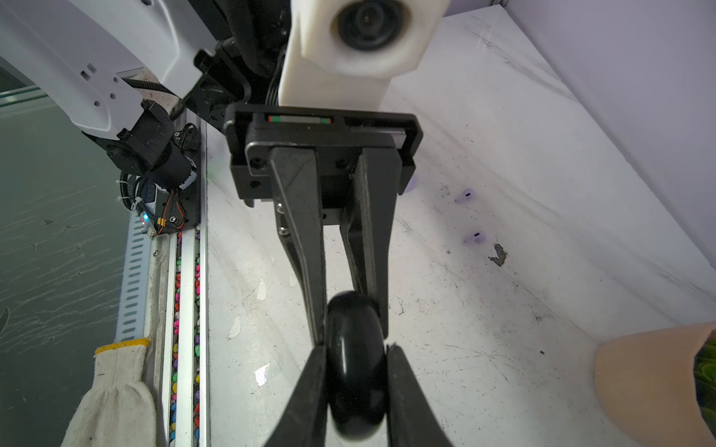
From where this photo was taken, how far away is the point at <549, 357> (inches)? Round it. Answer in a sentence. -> Looking through the camera, the point at <549, 357> is about 13 inches away.
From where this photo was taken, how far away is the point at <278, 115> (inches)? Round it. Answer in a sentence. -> Looking through the camera, the point at <278, 115> is about 5 inches away.
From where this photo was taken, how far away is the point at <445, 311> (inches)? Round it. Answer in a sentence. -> Looking through the camera, the point at <445, 311> is about 14 inches away.
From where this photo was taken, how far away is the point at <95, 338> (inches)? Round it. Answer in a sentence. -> Looking through the camera, the point at <95, 338> is about 14 inches away.
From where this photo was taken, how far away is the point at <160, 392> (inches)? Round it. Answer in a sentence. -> Looking through the camera, the point at <160, 392> is about 13 inches away.
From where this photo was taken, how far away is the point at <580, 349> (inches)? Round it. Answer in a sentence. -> Looking through the camera, the point at <580, 349> is about 13 inches away.
